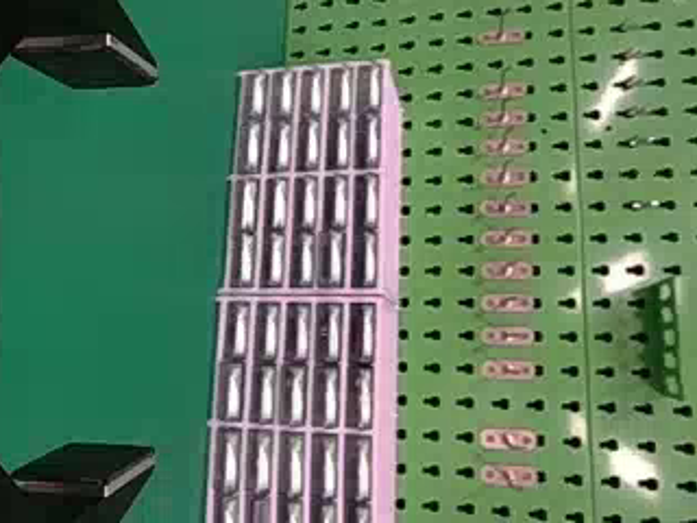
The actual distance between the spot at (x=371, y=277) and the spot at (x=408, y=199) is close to 209 millimetres.
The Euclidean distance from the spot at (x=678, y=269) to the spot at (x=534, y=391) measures 277 millimetres.
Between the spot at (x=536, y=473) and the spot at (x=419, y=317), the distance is 280 millimetres.
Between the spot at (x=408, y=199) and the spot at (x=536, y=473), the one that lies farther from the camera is the spot at (x=408, y=199).
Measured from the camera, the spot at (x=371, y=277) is 596 millimetres away.
